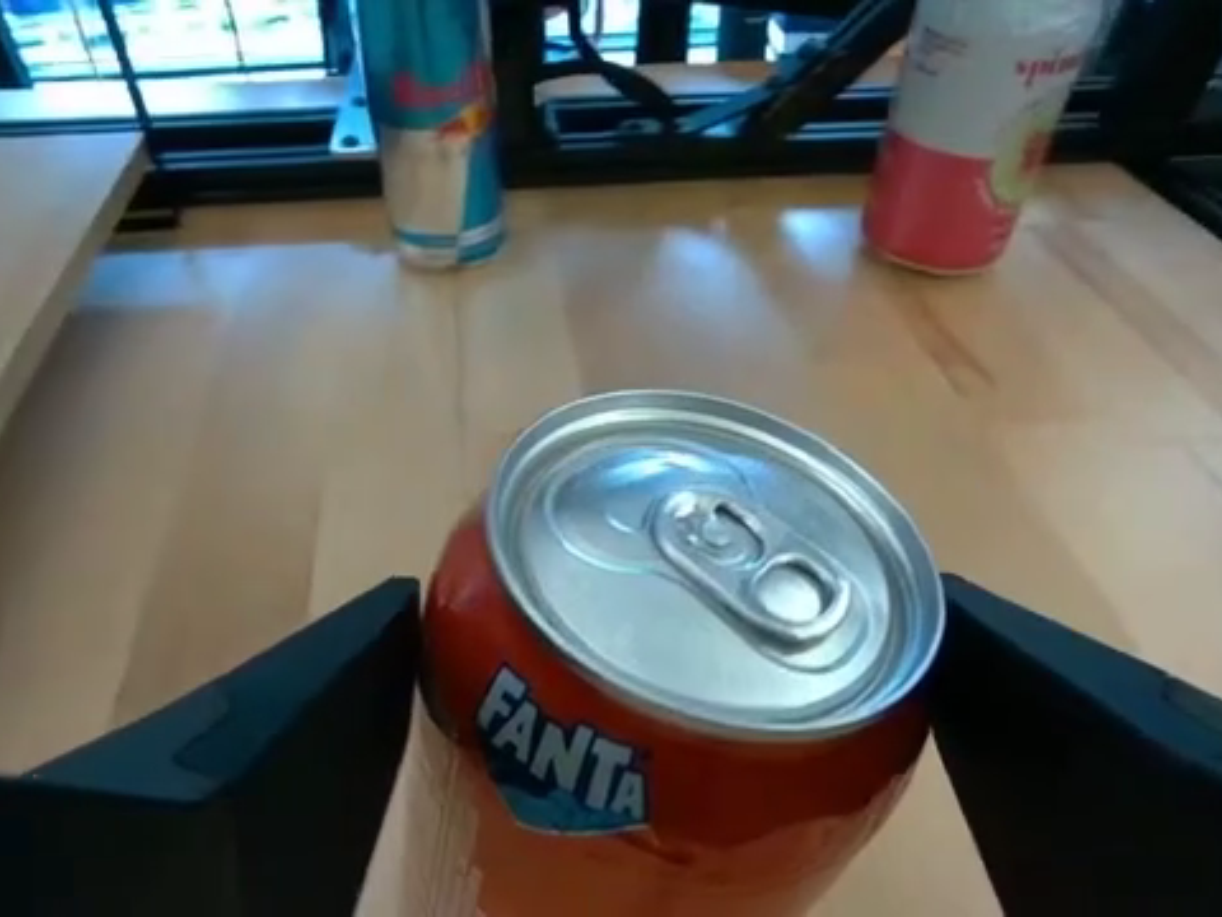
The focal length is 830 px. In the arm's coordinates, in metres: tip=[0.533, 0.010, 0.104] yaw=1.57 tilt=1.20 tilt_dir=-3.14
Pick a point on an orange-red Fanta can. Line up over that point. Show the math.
Orange-red Fanta can: pixel (678, 635)
Where the gripper would land: (646, 611)
Error right in the image ≈ 0.001 m
Error up in the image ≈ -0.019 m
Image right, in the arm's axes = (cos(yaw), sin(yaw)) = (cos(1.57), sin(1.57)) = (0.001, 1.000)
Image up, in the arm's axes = (-sin(yaw), cos(yaw)) = (-1.000, 0.001)
Move = error right × image right + error up × image up = 0.001 × (0.001, 1.000) + (-0.019) × (-1.000, 0.001) = (0.019, 0.001) m
Goal = tip + move = (0.533, 0.010) + (0.019, 0.001) = (0.552, 0.011) m
Distance to move = √(0.019² + 0.001²) = 0.019 m
Lined up already (within 0.02 m)? 0.019 < 0.02, so yes
